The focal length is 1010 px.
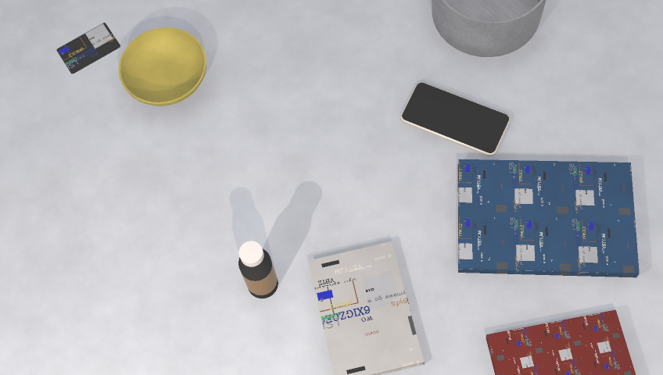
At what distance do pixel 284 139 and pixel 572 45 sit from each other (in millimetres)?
451

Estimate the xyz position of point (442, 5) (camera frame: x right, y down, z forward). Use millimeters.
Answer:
(159, -260, 1445)

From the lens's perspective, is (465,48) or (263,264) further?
(465,48)

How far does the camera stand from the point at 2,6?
1.59 m

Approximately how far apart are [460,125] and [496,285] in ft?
0.80

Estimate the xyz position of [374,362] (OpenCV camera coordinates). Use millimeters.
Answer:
(55, 227, 1312)

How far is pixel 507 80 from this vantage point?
1.49 m

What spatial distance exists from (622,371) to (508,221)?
246 millimetres

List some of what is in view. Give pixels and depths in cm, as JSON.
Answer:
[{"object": "card", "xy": [88, 48], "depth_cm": 155.0}, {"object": "phone", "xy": [455, 119], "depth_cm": 145.6}]

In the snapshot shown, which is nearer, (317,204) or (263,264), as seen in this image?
(263,264)

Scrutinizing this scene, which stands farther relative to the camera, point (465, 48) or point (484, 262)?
point (465, 48)

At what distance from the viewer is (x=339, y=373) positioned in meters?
1.31

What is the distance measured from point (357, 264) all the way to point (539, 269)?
0.24 meters

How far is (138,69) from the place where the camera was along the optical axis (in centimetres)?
152.0

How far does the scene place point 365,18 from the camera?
154.4 cm

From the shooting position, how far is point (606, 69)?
1484 mm

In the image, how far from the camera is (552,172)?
1.40m

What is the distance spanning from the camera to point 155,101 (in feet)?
4.90
